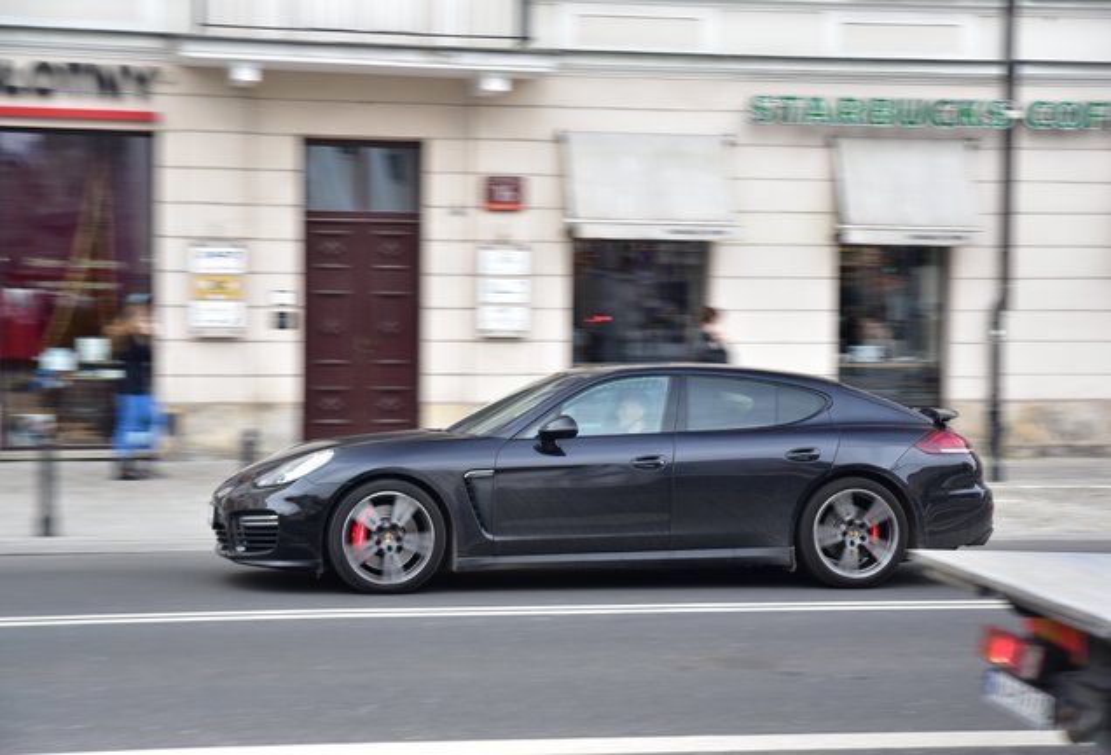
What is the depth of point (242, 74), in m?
14.891
